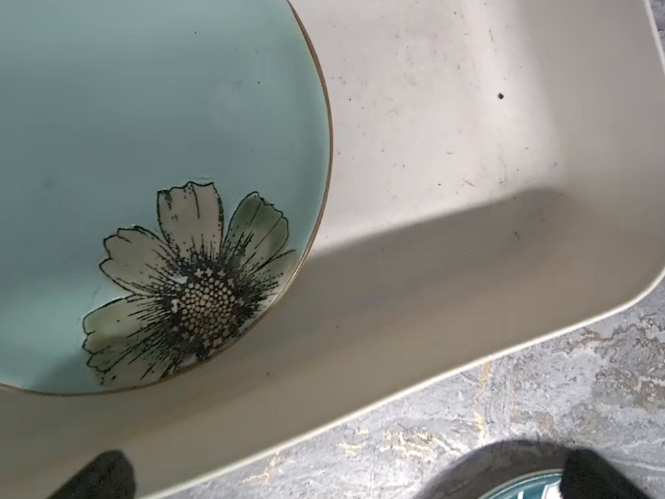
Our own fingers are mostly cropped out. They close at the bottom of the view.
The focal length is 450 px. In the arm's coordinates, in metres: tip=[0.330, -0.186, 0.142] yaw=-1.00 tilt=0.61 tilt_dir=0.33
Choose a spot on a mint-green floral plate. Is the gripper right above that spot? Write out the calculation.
Mint-green floral plate: pixel (75, 141)
Where the gripper would land: (305, 378)
Error right in the picture ≈ -0.100 m
Error up in the picture ≈ 0.098 m
Picture right, in the arm's axes = (cos(yaw), sin(yaw)) = (cos(-1.00), sin(-1.00)) = (0.540, -0.841)
Picture up, in the arm's axes = (-sin(yaw), cos(yaw)) = (0.841, 0.540)
Move = error right * picture right + error up * picture up = -0.100 * (0.540, -0.841) + 0.098 * (0.841, 0.540) = (0.028, 0.137) m
Target = tip + move = (0.330, -0.186) + (0.028, 0.137) = (0.358, -0.049) m
Distance to move = sqrt(0.028^2 + 0.137^2) = 0.140 m
Lined up (within 0.02 m)? 0.140 >= 0.02, so no
